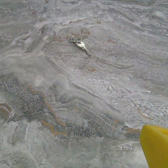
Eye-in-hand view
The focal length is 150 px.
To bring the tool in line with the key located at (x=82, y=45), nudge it right.
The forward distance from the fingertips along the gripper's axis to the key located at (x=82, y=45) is 14 cm.
